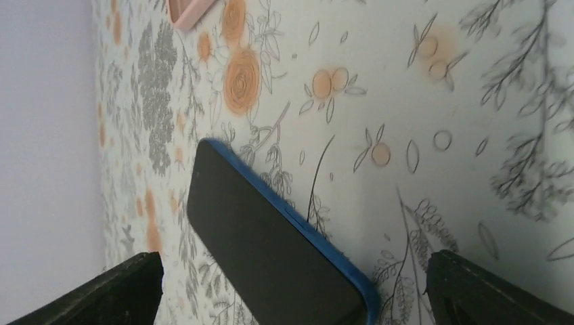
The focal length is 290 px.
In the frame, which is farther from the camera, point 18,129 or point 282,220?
point 18,129

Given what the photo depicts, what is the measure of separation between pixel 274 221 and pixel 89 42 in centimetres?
53.9

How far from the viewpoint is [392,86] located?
107 mm

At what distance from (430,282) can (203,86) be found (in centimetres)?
18.6

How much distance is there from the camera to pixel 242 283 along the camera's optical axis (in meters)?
0.173

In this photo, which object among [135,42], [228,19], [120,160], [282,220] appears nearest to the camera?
[282,220]

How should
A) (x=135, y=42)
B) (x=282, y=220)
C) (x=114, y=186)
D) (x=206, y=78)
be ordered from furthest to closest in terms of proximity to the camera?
(x=114, y=186) > (x=135, y=42) > (x=206, y=78) > (x=282, y=220)

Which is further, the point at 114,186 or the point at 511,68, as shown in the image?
the point at 114,186

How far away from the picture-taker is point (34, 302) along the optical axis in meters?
0.450

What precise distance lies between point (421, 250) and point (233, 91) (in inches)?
5.41

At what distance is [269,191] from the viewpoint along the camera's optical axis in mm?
156

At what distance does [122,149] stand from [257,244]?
31.1 centimetres

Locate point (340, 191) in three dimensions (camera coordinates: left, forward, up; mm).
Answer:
(-22, 127, -13)

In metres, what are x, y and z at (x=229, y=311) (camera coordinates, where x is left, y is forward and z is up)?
(0.041, 0.202, -0.104)

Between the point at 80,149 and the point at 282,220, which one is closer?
the point at 282,220

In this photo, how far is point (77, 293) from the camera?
66 millimetres

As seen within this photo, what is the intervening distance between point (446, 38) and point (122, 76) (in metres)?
0.391

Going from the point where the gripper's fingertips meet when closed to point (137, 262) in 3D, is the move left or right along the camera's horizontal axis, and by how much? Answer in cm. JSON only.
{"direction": "left", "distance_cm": 4.5}

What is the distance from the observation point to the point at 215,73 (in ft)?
0.655

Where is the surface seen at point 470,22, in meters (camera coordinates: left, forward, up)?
(-0.055, 0.088, 0.042)

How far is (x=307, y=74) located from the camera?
137 mm

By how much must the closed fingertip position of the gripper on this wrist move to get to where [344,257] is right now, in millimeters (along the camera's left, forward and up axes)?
(-23, 31, -7)

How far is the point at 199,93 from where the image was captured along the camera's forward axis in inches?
8.57

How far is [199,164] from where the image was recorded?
0.199m

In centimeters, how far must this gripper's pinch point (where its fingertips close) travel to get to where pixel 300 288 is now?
4.9

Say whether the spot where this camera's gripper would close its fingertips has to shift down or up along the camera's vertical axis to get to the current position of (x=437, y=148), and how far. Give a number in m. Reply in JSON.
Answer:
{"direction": "up", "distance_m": 0.039}

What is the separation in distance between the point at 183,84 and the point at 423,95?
194 millimetres
